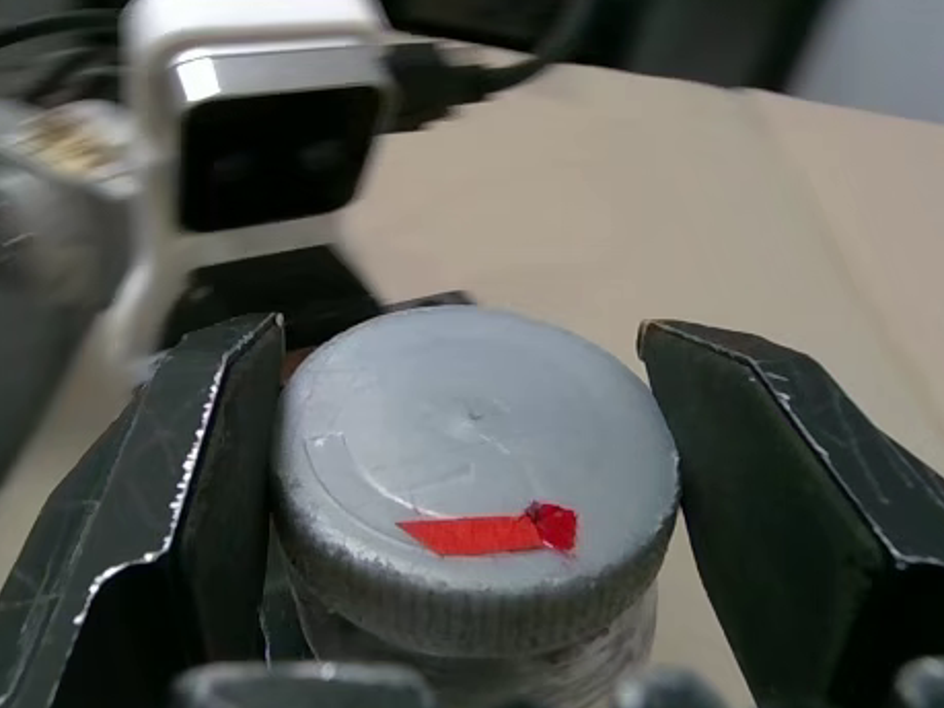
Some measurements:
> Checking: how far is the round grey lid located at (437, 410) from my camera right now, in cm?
Approximately 9.1 cm.
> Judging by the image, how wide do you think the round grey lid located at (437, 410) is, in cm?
Around 4.1 cm across.
